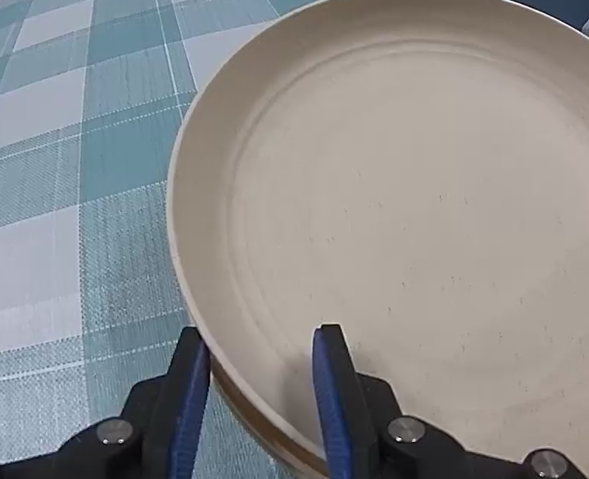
<question>How far does the point at (x=358, y=298) lie from the point of view of this shot, in cm?</question>
<answer>I'd estimate 15 cm.</answer>
<question>How far does the point at (x=541, y=47) lie from the point of view of this shot, in cm?</question>
<answer>I'd estimate 18 cm.</answer>
<question>How far does the point at (x=483, y=411) lie from the point of view of this shot, in cm?</question>
<answer>I'd estimate 13 cm.</answer>
<question>How far does the point at (x=415, y=251) lie from the point of view of this shot, in cm?</question>
<answer>I'd estimate 16 cm.</answer>
<question>How far does the point at (x=523, y=224) lie from the point of view of this shot, in cm?</question>
<answer>I'd estimate 16 cm.</answer>
<question>How far does the point at (x=349, y=364) lie from the point of view of this shot, in cm?</question>
<answer>I'd estimate 10 cm.</answer>
<question>please estimate depth for the point at (x=35, y=385)
Use cm.</question>
<answer>Somewhere near 16 cm.</answer>
<question>distance from the point at (x=483, y=411) to the point at (x=415, y=251), in cm?</question>
<answer>6 cm</answer>
